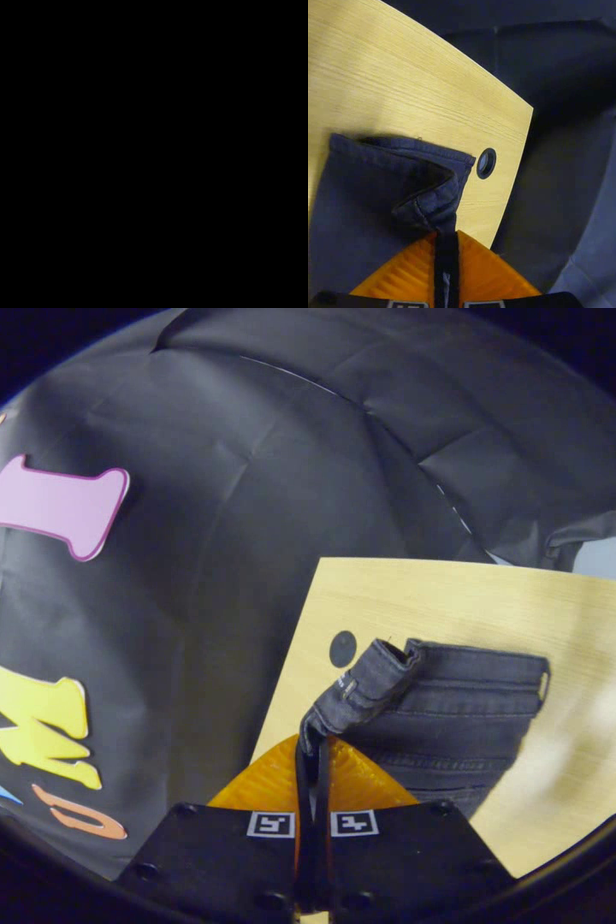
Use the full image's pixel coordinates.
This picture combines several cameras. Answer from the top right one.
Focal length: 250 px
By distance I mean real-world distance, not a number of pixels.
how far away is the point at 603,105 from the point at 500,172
About 8.9 in.
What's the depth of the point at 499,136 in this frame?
About 14.7 in.
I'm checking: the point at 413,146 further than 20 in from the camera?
No.
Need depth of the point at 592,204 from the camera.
About 14.3 in.
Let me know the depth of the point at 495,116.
About 13.9 in.
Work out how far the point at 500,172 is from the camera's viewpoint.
About 15.9 in.
